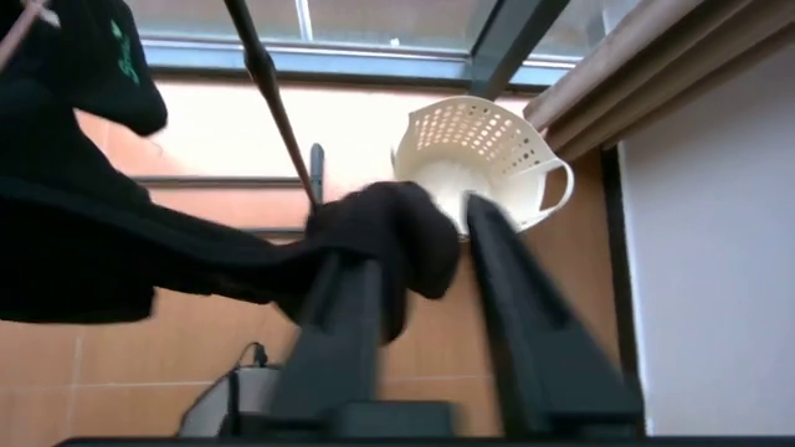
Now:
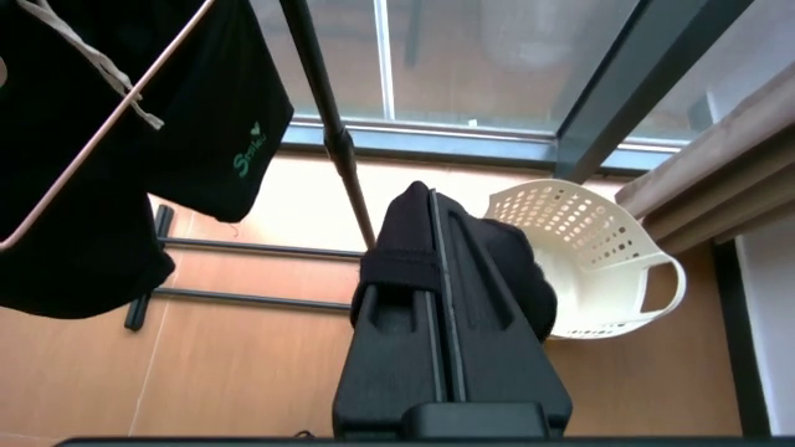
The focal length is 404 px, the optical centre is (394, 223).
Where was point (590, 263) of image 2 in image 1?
[501, 173]
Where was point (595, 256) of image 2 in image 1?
[505, 166]
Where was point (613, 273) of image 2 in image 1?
[518, 180]
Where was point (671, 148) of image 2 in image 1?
[569, 64]
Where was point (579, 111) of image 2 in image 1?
[490, 28]
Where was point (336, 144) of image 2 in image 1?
[257, 66]
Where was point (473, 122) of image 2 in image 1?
[395, 41]
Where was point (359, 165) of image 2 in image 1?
[283, 89]
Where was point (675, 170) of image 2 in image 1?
[569, 85]
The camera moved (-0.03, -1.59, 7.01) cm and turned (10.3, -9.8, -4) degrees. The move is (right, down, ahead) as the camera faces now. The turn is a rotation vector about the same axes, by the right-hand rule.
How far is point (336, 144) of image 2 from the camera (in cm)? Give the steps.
Same point in image 1: (257, 66)
Lens distortion: small
With the camera's turn undone = (257, 66) rotated by (-10.3, 9.8, 4) degrees = (343, 143)
Disparity in x = 343 - 336 = 7 px, too small to triangulate
Depth by eye ~ 45.7 cm
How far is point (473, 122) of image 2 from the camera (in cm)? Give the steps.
Same point in image 1: (395, 41)
Lens distortion: small
With the camera's turn undone = (395, 41) rotated by (-10.3, 9.8, 4) degrees = (473, 123)
Disparity in y = 123 - 122 = 1 px, too small to triangulate
Depth by eye ~ 133.3 cm
